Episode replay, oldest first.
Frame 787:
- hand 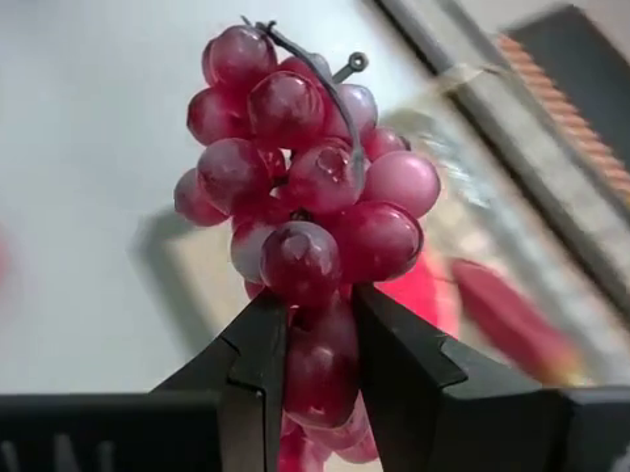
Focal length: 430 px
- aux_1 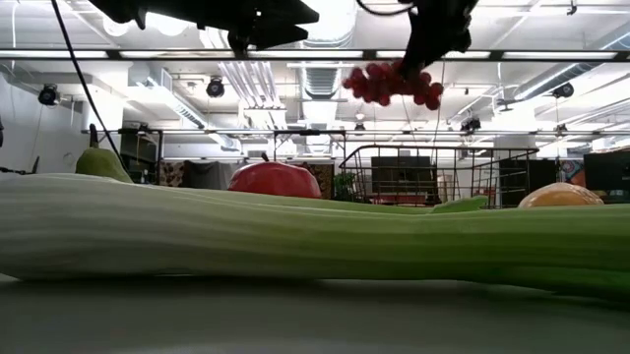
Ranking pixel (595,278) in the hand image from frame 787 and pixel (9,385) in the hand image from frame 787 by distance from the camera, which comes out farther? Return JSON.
{"result": "pixel (595,278) in the hand image from frame 787"}
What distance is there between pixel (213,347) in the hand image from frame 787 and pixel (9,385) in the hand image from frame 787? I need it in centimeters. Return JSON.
{"result_cm": 28.6}
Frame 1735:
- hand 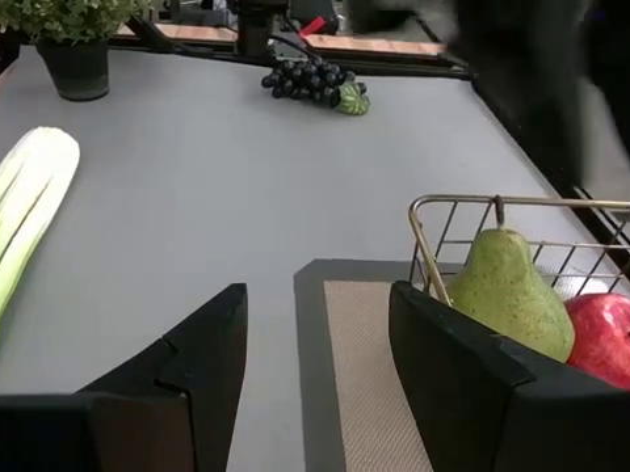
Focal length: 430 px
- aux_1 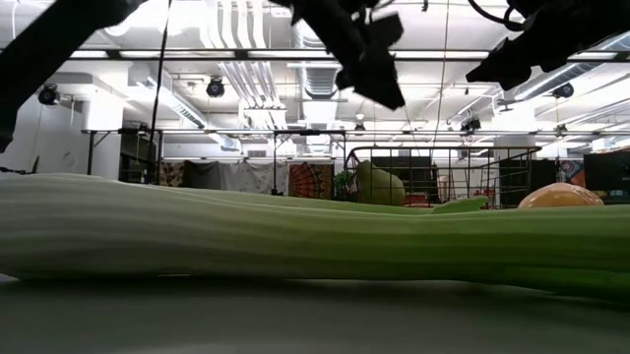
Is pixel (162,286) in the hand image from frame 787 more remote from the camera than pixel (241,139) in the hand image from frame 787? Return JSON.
{"result": true}
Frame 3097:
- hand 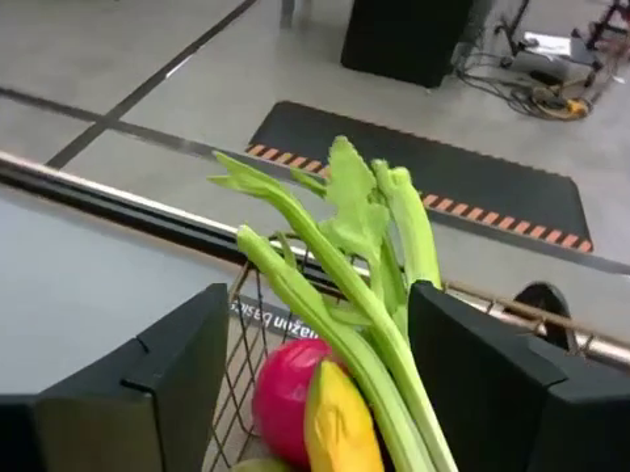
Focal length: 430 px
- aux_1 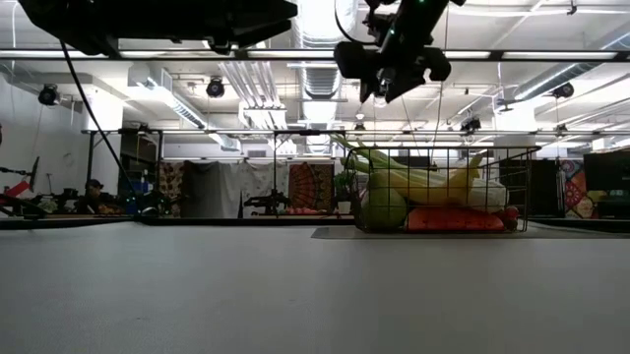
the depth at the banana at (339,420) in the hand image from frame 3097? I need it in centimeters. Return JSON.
{"result_cm": 18.8}
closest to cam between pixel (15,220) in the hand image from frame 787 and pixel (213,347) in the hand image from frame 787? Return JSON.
{"result": "pixel (213,347) in the hand image from frame 787"}
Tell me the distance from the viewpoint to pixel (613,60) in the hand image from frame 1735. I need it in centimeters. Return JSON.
{"result_cm": 17.5}
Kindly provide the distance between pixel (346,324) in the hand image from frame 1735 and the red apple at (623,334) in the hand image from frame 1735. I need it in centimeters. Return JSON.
{"result_cm": 18.3}
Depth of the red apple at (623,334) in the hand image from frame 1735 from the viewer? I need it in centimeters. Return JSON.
{"result_cm": 28.1}
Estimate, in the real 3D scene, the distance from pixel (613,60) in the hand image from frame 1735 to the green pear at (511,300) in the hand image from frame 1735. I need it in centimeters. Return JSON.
{"result_cm": 14.0}
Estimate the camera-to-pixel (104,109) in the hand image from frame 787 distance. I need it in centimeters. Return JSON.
{"result_cm": 34.8}
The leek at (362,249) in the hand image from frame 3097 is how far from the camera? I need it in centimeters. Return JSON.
{"result_cm": 22.9}
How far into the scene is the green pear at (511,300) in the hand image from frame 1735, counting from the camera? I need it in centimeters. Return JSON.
{"result_cm": 26.4}
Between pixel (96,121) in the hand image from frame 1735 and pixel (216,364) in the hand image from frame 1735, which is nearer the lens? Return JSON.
{"result": "pixel (216,364) in the hand image from frame 1735"}
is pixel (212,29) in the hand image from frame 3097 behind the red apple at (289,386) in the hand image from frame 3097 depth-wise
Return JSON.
{"result": true}
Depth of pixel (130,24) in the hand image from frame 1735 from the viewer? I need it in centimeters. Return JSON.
{"result_cm": 61.0}
